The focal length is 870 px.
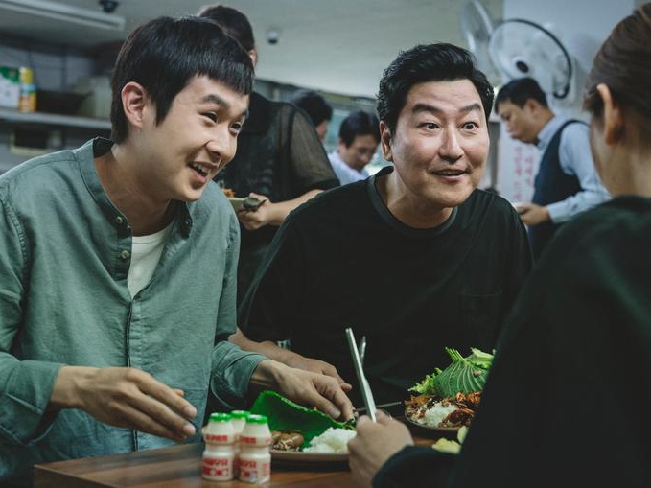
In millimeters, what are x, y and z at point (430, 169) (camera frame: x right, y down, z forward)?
(262, -186, 2153)

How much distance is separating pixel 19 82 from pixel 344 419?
6.71 meters

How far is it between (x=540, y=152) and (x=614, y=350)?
4.42 metres

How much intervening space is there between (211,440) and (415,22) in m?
6.92

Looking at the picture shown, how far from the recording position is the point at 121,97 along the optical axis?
174 centimetres

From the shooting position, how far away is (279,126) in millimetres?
2871

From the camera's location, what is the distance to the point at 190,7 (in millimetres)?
7265

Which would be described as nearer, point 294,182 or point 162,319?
point 162,319

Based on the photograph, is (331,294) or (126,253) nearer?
(126,253)

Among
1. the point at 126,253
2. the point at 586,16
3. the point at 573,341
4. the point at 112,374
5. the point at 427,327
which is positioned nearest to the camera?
the point at 573,341

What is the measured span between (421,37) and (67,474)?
25.2ft

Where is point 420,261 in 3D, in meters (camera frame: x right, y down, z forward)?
(0.24, 0.04, 2.19)

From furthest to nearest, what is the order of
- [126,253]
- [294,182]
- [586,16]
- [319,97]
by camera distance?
[586,16] → [319,97] → [294,182] → [126,253]

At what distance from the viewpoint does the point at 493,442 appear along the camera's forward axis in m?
0.95

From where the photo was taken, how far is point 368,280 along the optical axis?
2.19 meters

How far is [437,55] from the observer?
220cm

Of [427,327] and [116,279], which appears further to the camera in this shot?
[427,327]

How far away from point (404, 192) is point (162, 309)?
29.3 inches

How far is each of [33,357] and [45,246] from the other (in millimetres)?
210

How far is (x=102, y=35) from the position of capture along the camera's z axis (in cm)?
789

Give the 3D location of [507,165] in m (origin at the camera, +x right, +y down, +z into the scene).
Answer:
(1.25, -0.54, 5.95)

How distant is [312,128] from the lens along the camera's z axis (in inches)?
114

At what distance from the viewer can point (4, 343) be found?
5.16 ft
